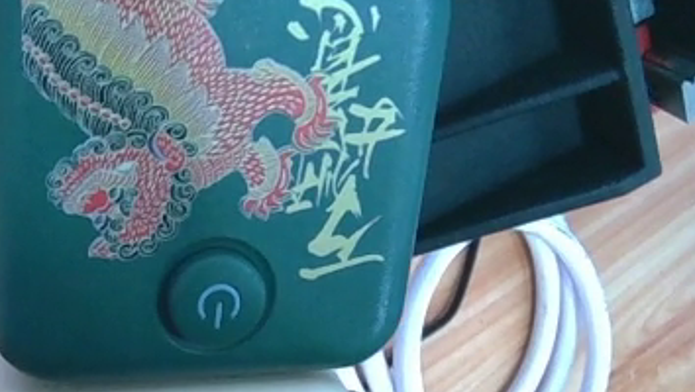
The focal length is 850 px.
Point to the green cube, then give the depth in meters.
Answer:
(213, 140), 0.097 meters

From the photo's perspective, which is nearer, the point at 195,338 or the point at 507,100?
the point at 195,338

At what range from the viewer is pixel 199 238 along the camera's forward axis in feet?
0.326

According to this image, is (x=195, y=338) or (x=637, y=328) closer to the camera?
(x=195, y=338)

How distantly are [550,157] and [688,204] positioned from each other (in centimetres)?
18.2

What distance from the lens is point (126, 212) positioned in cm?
9.6

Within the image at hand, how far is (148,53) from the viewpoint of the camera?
0.094 meters

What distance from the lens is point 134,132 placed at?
95mm

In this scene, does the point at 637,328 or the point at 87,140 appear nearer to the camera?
the point at 87,140

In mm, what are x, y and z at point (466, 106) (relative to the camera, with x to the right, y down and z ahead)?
(21, -16, 166)

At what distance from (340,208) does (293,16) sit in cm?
2.3

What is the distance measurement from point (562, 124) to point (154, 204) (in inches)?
3.97

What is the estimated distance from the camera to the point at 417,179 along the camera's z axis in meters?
0.108

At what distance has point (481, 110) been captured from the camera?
6.50 inches

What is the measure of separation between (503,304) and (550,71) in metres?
0.132

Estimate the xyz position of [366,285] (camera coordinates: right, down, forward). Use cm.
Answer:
(0.2, 1.1, 10.7)

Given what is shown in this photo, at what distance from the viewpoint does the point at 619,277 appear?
12.46 inches

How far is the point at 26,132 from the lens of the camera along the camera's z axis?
0.092 m
